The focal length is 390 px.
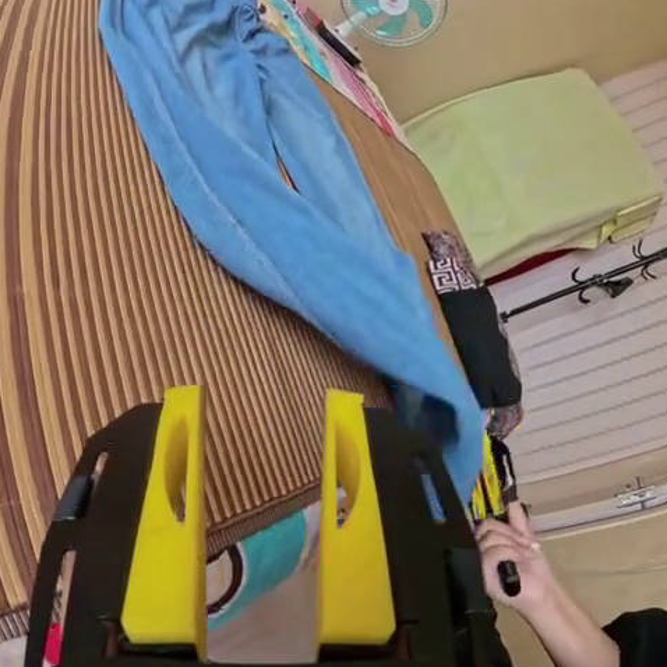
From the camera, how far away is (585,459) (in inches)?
80.38

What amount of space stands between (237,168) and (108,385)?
0.717 ft

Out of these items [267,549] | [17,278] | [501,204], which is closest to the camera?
[17,278]

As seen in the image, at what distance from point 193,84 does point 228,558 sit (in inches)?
18.33

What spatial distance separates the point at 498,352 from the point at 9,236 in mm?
920

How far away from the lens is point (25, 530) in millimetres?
118

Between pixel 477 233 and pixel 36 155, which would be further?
pixel 477 233

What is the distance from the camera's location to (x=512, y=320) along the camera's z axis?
2.279 metres

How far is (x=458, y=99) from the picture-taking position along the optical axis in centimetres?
200.6

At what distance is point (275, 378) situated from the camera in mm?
302

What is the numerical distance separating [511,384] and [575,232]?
4.875ft

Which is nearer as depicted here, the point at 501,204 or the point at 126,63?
the point at 126,63

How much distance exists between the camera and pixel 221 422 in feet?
0.784

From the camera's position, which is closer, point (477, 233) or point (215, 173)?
point (215, 173)

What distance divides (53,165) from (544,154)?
2247 millimetres

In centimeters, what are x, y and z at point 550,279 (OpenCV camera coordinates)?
(126.4, -34.3, 214.1)

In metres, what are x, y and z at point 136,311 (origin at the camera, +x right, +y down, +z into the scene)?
(-0.119, -0.016, 0.219)

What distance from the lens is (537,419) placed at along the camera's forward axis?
2.211m

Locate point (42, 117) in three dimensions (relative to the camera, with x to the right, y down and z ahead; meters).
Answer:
(-0.195, -0.165, 0.210)

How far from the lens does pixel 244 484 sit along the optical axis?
23.4 cm

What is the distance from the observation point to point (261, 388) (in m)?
0.285

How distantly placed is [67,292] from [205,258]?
0.123 meters

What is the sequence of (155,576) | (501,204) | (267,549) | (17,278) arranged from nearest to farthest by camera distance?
(155,576) → (17,278) → (267,549) → (501,204)
